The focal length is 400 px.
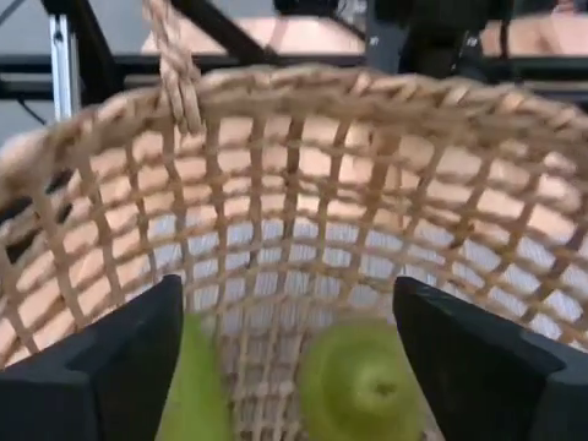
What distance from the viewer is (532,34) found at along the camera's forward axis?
499 millimetres

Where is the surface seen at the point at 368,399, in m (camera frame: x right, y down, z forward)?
(0.038, 0.093, 0.208)

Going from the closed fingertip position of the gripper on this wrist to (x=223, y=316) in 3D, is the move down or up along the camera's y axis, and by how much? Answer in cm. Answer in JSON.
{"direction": "down", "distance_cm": 5.0}

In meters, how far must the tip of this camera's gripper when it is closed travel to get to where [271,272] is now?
0.180

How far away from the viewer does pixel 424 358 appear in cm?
9.4

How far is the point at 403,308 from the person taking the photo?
4.10 inches

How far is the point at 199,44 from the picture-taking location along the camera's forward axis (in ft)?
1.655

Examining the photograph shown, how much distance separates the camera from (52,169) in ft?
0.489

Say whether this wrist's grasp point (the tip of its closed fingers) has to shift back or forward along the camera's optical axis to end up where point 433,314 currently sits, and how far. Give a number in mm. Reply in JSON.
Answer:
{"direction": "back", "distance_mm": 20}

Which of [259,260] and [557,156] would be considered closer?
[557,156]

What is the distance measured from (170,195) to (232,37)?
0.231 m

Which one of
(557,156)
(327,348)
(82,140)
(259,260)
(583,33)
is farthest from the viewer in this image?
(583,33)

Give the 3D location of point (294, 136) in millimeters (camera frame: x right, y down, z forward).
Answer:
(0, -45, 215)

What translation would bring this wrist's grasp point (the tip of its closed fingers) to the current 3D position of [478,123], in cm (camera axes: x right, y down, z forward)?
(8.1, -6.3, 7.5)

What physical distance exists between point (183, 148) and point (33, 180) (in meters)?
0.078

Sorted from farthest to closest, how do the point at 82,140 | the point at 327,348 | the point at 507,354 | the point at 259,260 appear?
the point at 259,260 → the point at 327,348 → the point at 82,140 → the point at 507,354

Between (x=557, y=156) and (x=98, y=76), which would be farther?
(x=98, y=76)

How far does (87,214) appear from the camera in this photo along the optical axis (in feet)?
0.632

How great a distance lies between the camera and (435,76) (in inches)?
15.50

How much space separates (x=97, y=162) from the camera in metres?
0.181

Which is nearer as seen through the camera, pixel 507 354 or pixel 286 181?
pixel 507 354

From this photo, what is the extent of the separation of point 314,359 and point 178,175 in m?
0.128

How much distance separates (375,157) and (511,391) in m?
0.166

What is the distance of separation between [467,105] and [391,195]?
7.5 centimetres

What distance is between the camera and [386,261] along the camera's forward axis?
11.36 inches

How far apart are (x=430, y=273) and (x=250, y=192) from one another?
13.5 centimetres

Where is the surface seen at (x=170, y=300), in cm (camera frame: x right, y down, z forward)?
(-2.8, 1.8, 8.8)
